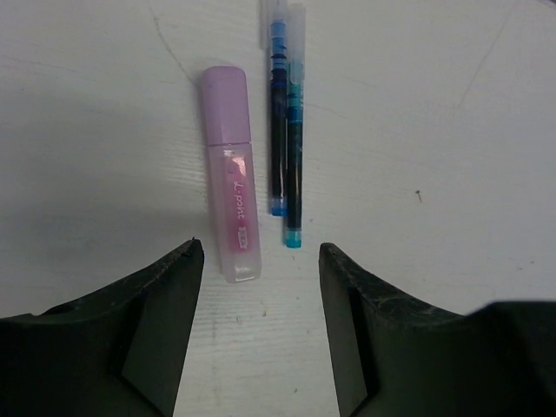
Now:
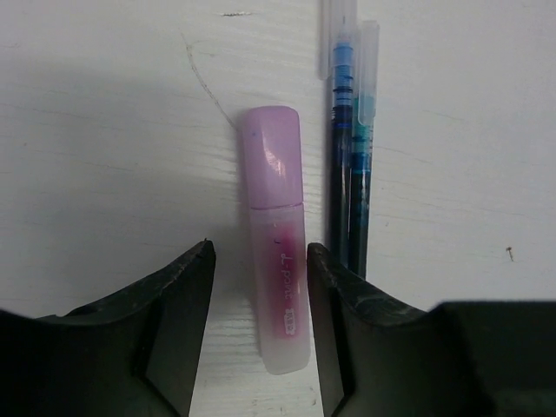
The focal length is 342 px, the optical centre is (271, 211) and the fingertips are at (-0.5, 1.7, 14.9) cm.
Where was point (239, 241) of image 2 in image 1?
[200, 176]
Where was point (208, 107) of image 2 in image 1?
[172, 66]
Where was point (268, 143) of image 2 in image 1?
[222, 94]
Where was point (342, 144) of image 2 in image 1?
[279, 99]
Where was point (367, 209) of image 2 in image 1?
[301, 151]
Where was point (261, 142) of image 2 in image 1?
[216, 93]
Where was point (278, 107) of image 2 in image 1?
[229, 67]
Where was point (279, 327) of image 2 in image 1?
[234, 243]
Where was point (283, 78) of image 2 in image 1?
[232, 46]
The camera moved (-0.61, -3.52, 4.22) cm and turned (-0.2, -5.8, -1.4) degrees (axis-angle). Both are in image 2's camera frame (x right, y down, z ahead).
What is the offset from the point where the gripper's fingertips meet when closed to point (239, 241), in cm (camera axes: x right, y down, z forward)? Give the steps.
Same point in image 1: (200, 176)
Lens distortion: small
Without the rotation = (200, 176) rotated by (0.2, 5.8, 1.4) degrees = (236, 174)
Disparity in y = 174 - 241 = -67 px
Pixels from centre = 174 - 211 = -37 px
Depth = (focal length * move down - pixels from centre * move ahead) / disparity = (342 * (-3.52) - (-37) * 4.22) / (-67) = (-1203.84 - (-156.14)) / (-67) = -1047.7 / (-67) = 15.6 cm
Right of the camera = (x - centre x) * depth / focal length = (239 - 271) * 15.6 / 342 = -1.5 cm
Down from the camera = (y - centre y) * depth / focal length = (241 - 211) * 15.6 / 342 = 1.4 cm
From the fingertips = (right, down, depth) - fingertips = (-1.5, 1.4, 15.6) - (-0.5, 1.7, 14.9) = (-1.0, -0.3, 0.7) cm
Would closing now pinch that exact spot? maybe
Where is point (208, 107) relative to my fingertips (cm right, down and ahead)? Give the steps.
Same point in image 1: (172, 66)
Lens distortion: small
Without the rotation = (172, 66) rotated by (0.2, 5.8, 1.4) degrees = (212, 66)
Disparity in y = 66 - 107 = -41 px
Pixels from centre = 66 - 211 = -145 px
Depth = (focal length * move down - pixels from centre * move ahead) / disparity = (342 * (-3.52) - (-145) * 4.22) / (-41) = (-1203.84 - (-611.9)) / (-41) = -591.94 / (-41) = 14.4 cm
Right of the camera = (x - centre x) * depth / focal length = (208 - 271) * 14.4 / 342 = -2.7 cm
Down from the camera = (y - centre y) * depth / focal length = (107 - 211) * 14.4 / 342 = -4.4 cm
From the fingertips = (right, down, depth) - fingertips = (-2.7, -4.4, 14.4) - (-0.5, 1.7, 14.9) = (-2.2, -6.1, -0.5) cm
Would closing now pinch that exact spot? no
